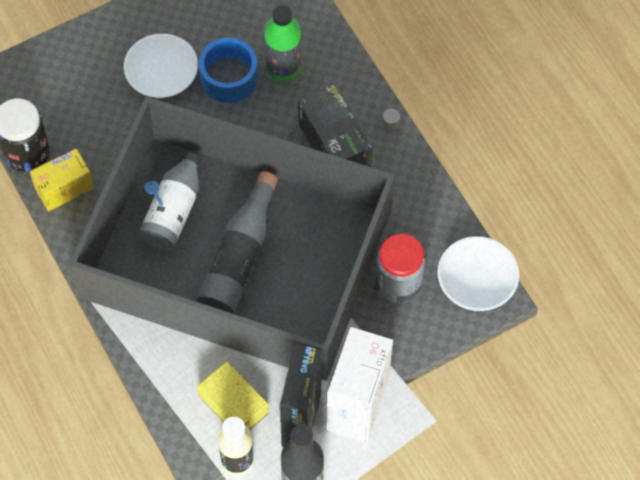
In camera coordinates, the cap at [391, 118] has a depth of 2.85 metres.
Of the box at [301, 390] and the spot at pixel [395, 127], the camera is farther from the spot at pixel [395, 127].
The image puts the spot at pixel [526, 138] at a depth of 3.56 metres.
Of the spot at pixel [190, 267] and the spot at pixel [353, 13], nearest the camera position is the spot at pixel [190, 267].
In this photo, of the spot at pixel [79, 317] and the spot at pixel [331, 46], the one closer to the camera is the spot at pixel [331, 46].
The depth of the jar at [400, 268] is 2.64 metres.
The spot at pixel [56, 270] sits 3.44 metres from the camera.
